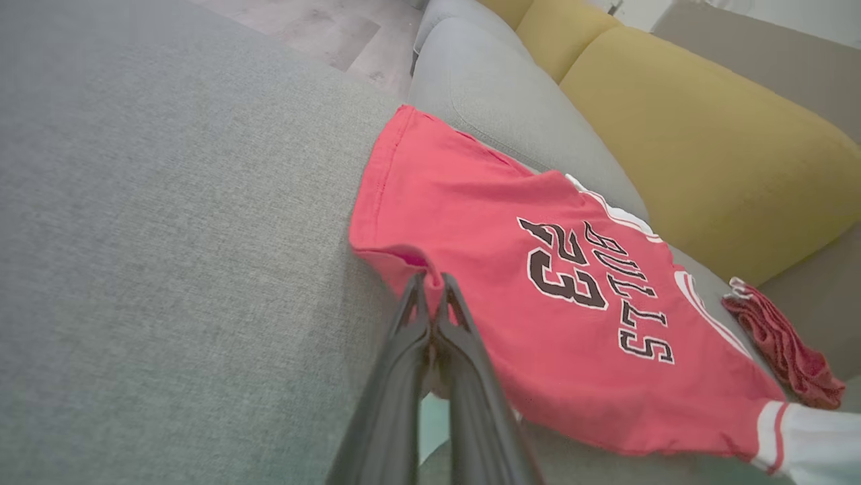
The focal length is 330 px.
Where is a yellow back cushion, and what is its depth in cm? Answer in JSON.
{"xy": [742, 167], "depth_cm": 65.2}
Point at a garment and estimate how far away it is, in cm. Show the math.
Position in the image: (626, 371)
Edges: (386, 126), (723, 455)
Apparent size = √((723 − 386)² + (455 − 126)²) = 471 px
Real size ≈ 35.0 cm
Distance from the camera = focal length × real size / apparent size = 330 × 35.0 / 471 = 24.5 cm
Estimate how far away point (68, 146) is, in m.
0.156
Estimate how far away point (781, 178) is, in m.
0.604
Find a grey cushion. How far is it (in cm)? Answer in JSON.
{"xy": [482, 88], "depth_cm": 69.4}
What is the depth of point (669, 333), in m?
0.291
